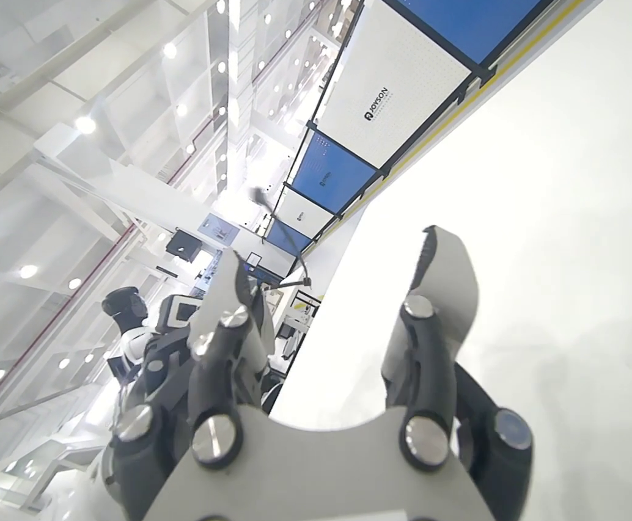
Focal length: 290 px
How much more remote from the camera is the surface at column 252, row 239 than the surface at column 361, row 105? In m, please. Format: JSON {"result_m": 2.88}
Tell me if the surface at column 175, row 13 is beyond 10 m from the camera. Format: JSON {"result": false}
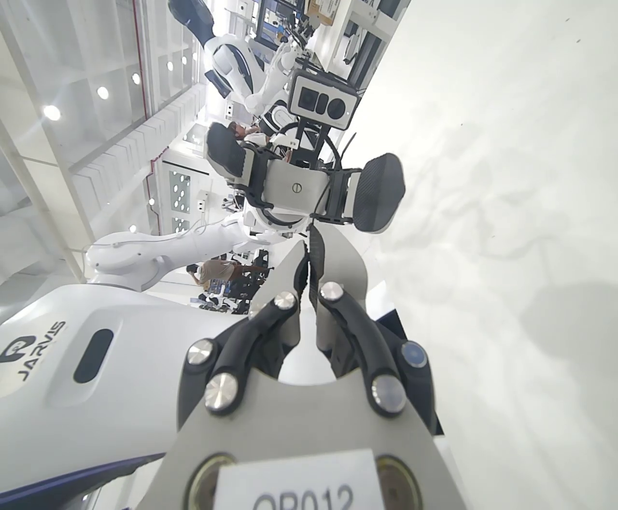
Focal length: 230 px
Tell me if the surface at column 118, row 204 is beyond 7 m from the camera. Format: JSON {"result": false}
